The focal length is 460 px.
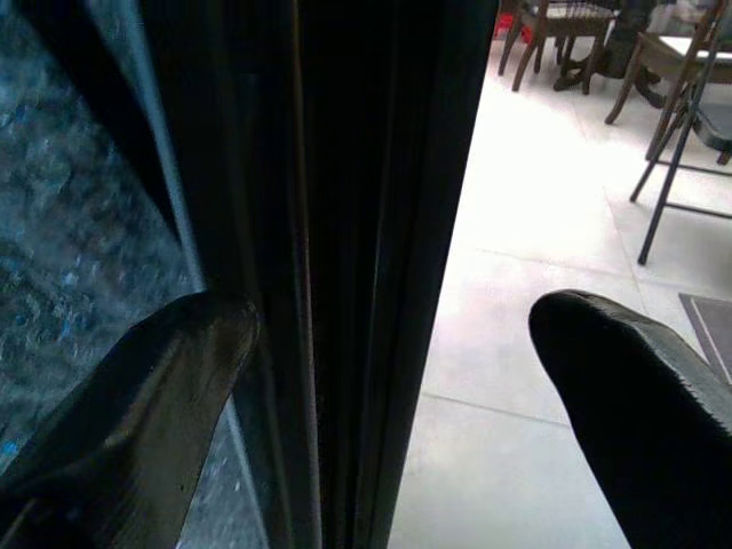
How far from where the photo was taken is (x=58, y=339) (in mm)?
128

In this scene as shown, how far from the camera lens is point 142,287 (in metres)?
0.130

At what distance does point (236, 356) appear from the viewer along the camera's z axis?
0.308ft

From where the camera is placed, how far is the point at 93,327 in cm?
13.1

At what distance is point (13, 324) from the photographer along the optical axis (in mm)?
120

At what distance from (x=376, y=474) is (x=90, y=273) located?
0.231m

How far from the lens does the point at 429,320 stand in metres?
0.195

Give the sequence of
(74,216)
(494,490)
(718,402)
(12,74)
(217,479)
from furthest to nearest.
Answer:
(494,490) → (217,479) → (74,216) → (12,74) → (718,402)

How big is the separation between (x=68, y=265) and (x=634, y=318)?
128mm

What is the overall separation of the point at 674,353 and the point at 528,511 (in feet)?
2.923

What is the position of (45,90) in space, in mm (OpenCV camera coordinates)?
(-65, -37, 93)

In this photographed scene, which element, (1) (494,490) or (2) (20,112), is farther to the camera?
(1) (494,490)

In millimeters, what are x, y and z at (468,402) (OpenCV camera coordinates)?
(213, 267, 940)

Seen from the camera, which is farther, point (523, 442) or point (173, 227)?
point (523, 442)

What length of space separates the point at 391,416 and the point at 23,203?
0.196m

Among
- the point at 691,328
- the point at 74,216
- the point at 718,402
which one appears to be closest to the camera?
the point at 718,402

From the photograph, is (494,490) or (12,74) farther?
(494,490)

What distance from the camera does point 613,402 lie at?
2.98 inches

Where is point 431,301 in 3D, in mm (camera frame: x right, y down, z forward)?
(27, 12, 183)

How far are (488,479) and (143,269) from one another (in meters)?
0.869

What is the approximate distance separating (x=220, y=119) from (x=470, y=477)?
0.890 metres

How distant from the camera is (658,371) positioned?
0.066m

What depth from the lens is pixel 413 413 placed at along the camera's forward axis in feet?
0.843
